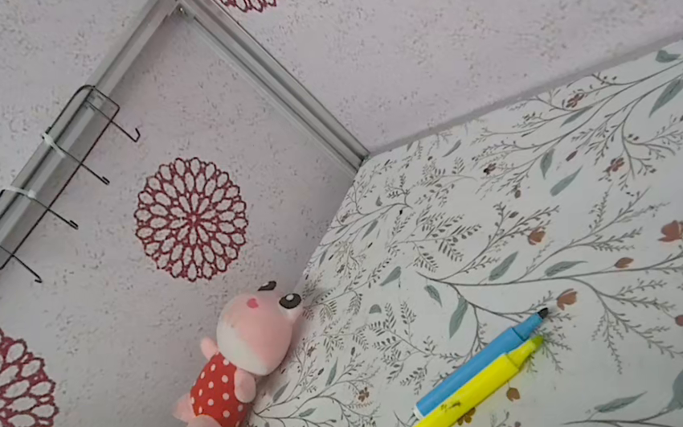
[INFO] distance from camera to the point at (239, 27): 81.7 cm
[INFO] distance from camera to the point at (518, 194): 51.1 cm
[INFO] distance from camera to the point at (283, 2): 73.7 cm
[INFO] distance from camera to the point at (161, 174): 76.4 cm
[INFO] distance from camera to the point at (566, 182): 47.2 cm
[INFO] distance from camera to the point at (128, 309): 71.8 cm
